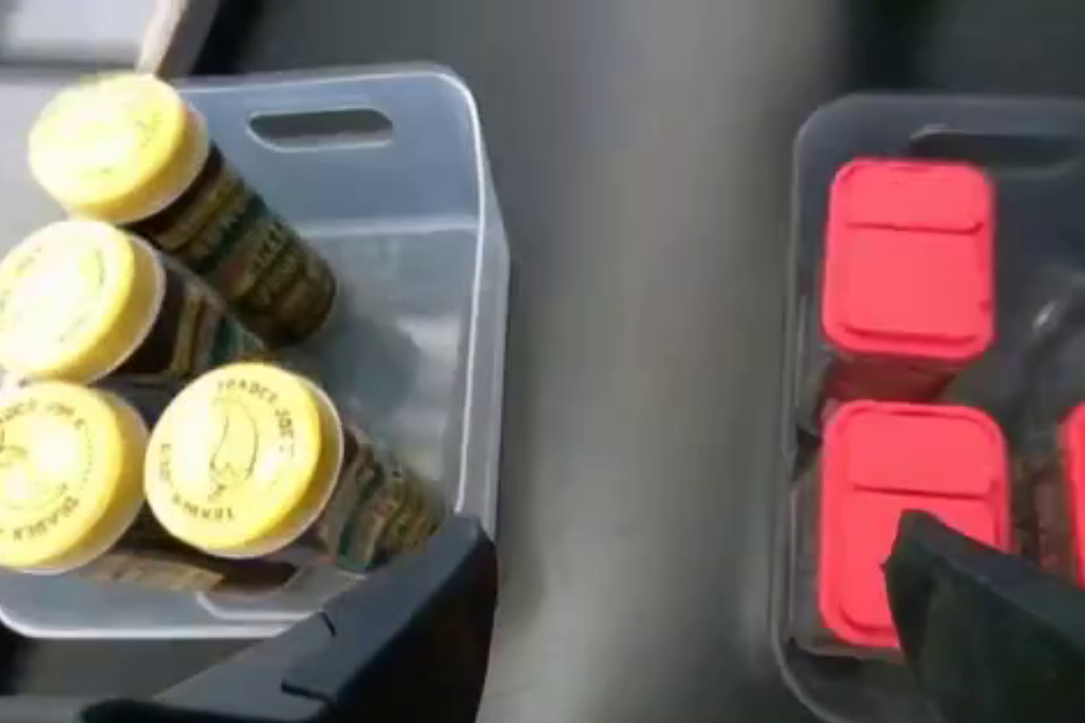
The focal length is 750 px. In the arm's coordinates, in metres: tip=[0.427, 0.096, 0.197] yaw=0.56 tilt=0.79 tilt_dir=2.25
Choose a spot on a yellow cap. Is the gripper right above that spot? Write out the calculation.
Yellow cap: pixel (42, 474)
Spot straight below the gripper: (712, 683)
Error right in the picture ≈ -0.160 m
Error up in the picture ≈ 0.037 m
Picture right, in the arm's axes = (cos(yaw), sin(yaw)) = (cos(0.56), sin(0.56)) = (0.847, 0.531)
Picture up, in the arm's axes = (-sin(yaw), cos(yaw)) = (-0.531, 0.847)
Move = error right × picture right + error up × picture up = -0.160 × (0.847, 0.531) + 0.037 × (-0.531, 0.847) = (-0.155, -0.054) m
New position = tip + move = (0.427, 0.096) + (-0.155, -0.054) = (0.272, 0.042) m
Distance to move = √((-0.155)² + (-0.054)²) = 0.164 m
Lined up (within 0.02 m)? 0.164 ≥ 0.02, so no
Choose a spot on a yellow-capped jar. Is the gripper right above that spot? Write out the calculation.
Yellow-capped jar: pixel (130, 165)
Spot straight below the gripper: (712, 683)
Error right in the picture ≈ -0.164 m
Error up in the picture ≈ 0.136 m
Picture right, in the arm's axes = (cos(yaw), sin(yaw)) = (cos(0.56), sin(0.56)) = (0.847, 0.531)
Picture up, in the arm's axes = (-sin(yaw), cos(yaw)) = (-0.531, 0.847)
Move = error right × picture right + error up × picture up = -0.164 × (0.847, 0.531) + 0.136 × (-0.531, 0.847) = (-0.211, 0.028) m
New position = tip + move = (0.427, 0.096) + (-0.211, 0.028) = (0.216, 0.124) m
Distance to move = √((-0.211)² + 0.028²) = 0.213 m
Lined up (within 0.02 m)? 0.213 ≥ 0.02, so no
